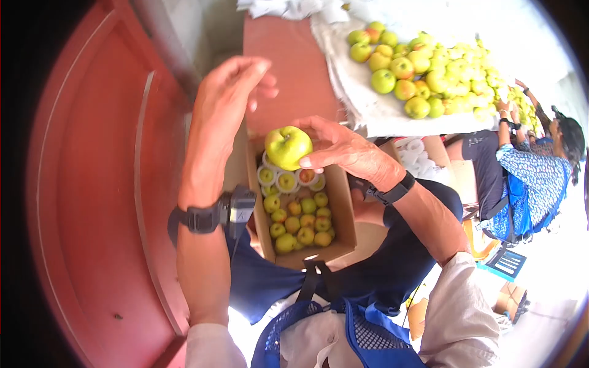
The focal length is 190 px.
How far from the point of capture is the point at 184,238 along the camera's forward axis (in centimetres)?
18.3

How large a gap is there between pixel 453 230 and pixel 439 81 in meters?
0.393

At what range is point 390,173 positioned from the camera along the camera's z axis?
26.9cm

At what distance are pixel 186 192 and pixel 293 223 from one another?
561 mm

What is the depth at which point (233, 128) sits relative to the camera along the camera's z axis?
0.569ft

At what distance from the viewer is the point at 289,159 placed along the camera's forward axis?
0.268m

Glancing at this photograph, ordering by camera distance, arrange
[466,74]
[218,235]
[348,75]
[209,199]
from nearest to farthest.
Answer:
[209,199]
[218,235]
[348,75]
[466,74]

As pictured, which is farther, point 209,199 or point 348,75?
point 348,75

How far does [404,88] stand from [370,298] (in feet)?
1.762

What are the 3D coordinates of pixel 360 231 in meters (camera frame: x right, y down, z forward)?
(0.215, 0.182, 0.802)

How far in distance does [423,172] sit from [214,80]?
76.5 cm

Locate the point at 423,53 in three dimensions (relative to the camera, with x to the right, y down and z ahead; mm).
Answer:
(324, -398, 365)

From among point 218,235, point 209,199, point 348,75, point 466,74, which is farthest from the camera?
point 466,74

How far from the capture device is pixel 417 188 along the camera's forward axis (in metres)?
0.271

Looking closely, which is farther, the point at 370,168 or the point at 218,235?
the point at 370,168

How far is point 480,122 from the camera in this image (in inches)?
18.91

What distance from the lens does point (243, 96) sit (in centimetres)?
16.5

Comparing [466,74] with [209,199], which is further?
[466,74]

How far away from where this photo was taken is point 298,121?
0.950ft

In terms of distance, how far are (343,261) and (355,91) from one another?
2.174 ft

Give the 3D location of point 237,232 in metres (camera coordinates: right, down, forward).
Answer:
(-0.102, 0.058, 0.238)

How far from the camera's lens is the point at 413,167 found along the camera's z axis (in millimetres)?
679

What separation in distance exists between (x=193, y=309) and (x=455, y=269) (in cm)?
43.1
